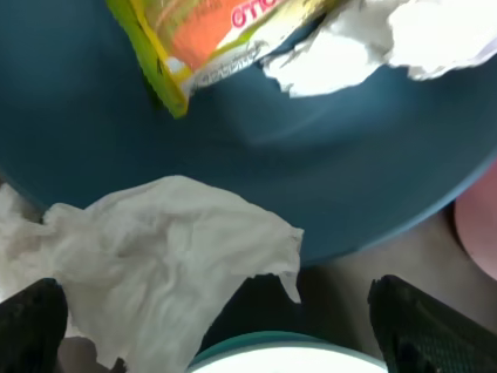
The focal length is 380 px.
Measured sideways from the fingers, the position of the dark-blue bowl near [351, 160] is 5 centimetres right.
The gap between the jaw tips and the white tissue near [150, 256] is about 2 centimetres.
